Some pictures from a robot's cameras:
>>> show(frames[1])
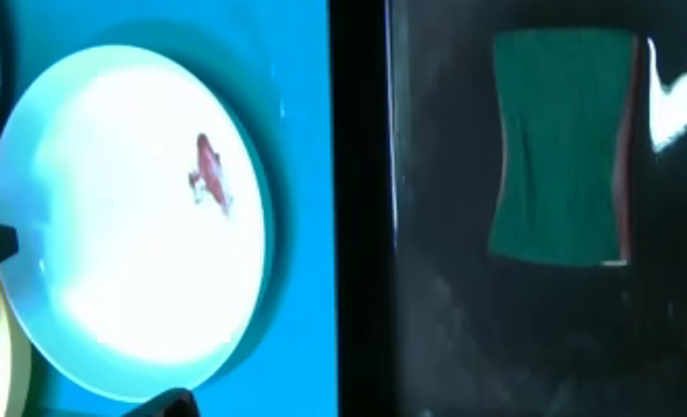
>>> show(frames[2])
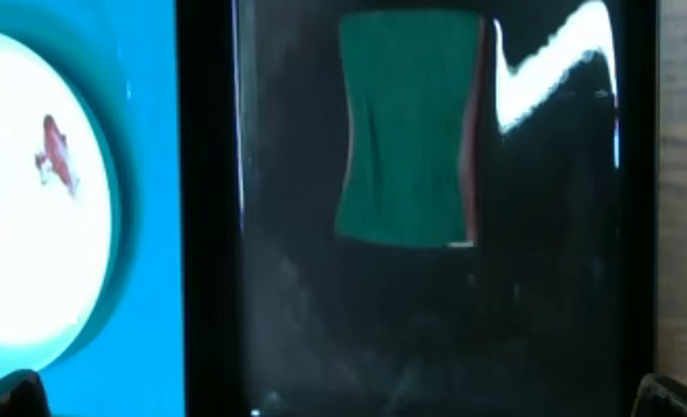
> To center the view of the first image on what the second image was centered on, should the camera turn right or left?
right
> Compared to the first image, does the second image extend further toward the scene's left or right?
right
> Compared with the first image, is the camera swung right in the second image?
yes
